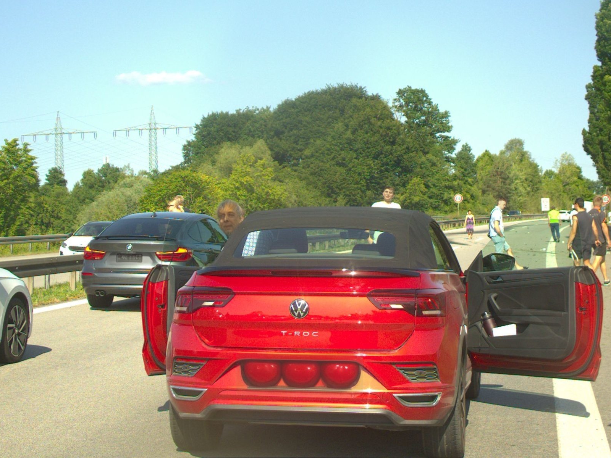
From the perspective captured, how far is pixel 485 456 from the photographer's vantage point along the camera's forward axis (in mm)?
8052

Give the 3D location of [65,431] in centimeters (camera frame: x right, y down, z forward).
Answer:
(-164, 138, 892)

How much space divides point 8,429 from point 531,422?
3.70m

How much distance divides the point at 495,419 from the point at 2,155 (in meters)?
68.4

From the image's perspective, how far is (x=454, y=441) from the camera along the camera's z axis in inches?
295

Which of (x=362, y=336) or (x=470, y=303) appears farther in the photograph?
(x=470, y=303)

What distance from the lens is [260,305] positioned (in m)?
7.40

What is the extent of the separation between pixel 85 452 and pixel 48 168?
69.0 m

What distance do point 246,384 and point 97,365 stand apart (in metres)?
5.57

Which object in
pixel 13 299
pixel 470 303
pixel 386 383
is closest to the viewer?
pixel 386 383

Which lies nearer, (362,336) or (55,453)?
(362,336)

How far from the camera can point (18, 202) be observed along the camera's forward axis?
2961 inches

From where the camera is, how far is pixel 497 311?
9.74 m

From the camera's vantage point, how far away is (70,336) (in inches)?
607

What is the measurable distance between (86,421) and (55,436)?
0.59 meters

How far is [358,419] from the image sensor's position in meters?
7.21

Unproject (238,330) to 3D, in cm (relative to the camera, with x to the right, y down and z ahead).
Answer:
(-38, 57, 744)

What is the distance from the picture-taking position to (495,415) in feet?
31.9

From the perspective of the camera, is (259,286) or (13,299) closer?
(259,286)

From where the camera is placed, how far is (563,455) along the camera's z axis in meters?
8.16

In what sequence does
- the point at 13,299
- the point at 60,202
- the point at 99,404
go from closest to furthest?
the point at 99,404 < the point at 13,299 < the point at 60,202

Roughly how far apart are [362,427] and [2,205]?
7095 cm

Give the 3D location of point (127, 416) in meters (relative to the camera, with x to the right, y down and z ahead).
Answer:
(-1.31, 1.37, 9.60)
